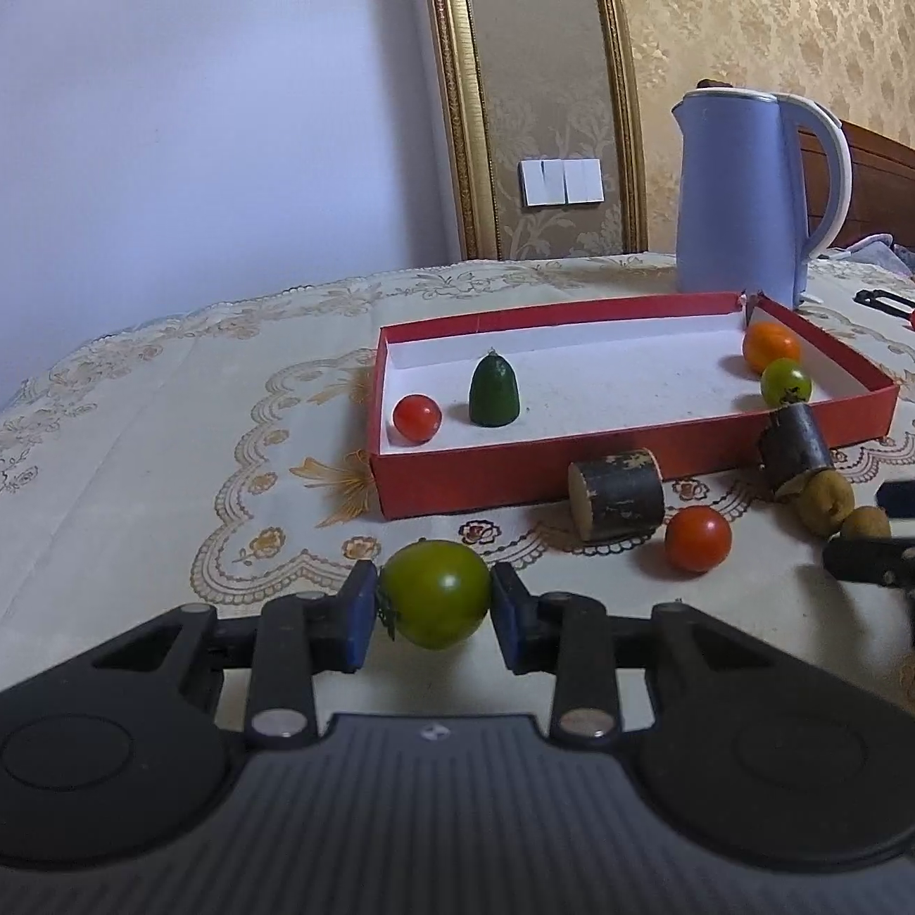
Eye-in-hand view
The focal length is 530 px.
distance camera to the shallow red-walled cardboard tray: 9.0 in
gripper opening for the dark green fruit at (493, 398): 1.1 in
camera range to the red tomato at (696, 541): 7.1 in
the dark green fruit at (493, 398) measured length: 1.7 in
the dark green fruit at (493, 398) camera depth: 11.6 in
